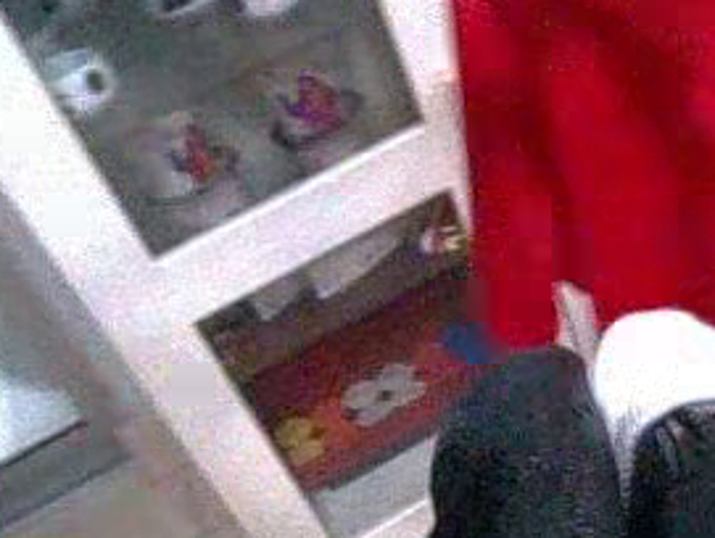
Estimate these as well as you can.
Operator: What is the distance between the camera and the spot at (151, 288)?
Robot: ~87.3cm
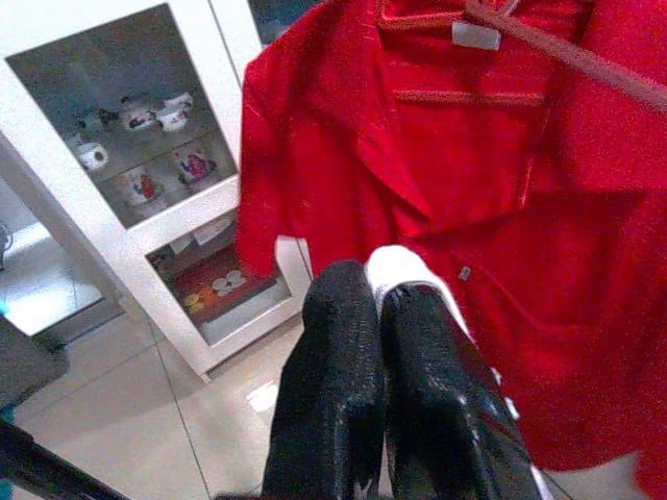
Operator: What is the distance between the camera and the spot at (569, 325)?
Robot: ~31.7cm
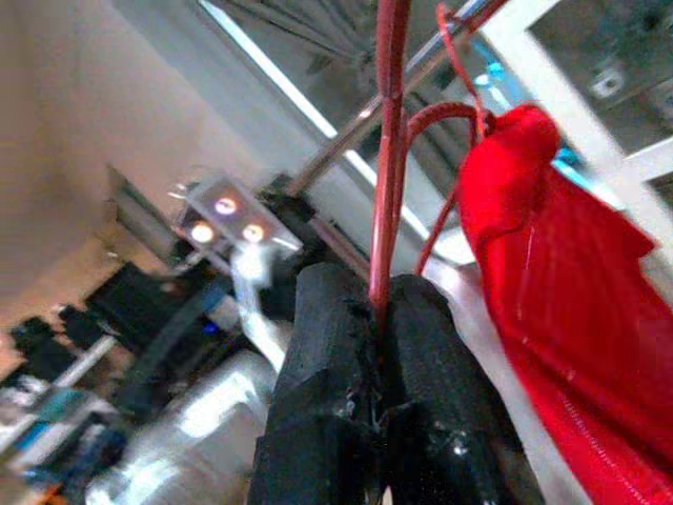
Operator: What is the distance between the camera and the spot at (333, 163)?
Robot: ~51.8cm
